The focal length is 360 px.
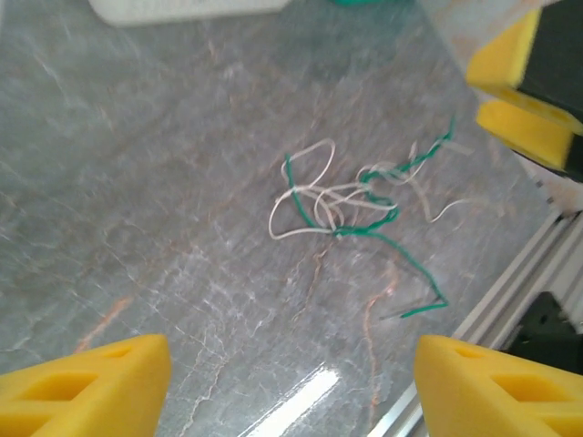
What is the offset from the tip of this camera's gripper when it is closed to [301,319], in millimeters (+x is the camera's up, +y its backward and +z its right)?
(-46, -197, 11)

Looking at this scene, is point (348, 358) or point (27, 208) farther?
point (348, 358)

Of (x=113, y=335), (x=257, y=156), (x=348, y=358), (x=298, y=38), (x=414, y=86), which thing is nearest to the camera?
(x=113, y=335)

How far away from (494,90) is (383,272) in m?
0.202

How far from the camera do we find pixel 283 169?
32.7cm

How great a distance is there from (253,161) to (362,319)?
0.553 ft

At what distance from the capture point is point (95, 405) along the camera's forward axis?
6.2 cm

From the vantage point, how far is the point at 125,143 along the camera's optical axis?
0.272 meters

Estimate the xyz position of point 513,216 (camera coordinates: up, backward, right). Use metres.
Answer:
(0.004, -0.460, 0.293)

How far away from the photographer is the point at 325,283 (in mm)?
310

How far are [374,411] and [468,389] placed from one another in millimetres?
260

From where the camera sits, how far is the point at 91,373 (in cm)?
7.1

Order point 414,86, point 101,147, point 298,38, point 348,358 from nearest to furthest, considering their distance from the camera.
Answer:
point 101,147
point 348,358
point 298,38
point 414,86

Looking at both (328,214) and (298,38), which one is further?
(298,38)

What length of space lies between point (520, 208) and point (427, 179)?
0.164 metres

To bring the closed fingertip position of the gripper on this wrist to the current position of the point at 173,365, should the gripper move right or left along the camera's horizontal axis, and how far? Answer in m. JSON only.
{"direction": "left", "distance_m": 0.078}

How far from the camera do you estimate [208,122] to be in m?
0.308

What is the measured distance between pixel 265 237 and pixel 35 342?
16.9 centimetres

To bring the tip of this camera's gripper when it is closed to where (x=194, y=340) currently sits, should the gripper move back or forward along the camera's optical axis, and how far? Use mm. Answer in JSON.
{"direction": "forward", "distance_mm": 157}

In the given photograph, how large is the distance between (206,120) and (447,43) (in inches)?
16.18

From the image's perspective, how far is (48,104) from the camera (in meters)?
0.256

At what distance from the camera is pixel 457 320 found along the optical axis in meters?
0.363

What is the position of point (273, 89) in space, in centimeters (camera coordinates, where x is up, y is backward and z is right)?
(12.7, -35.1, -1.3)

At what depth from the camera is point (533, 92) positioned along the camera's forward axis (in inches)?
6.03

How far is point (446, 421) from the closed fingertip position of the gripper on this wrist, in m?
0.038

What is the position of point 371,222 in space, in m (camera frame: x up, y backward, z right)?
(-0.003, -0.353, 0.083)

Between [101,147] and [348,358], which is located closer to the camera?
[101,147]
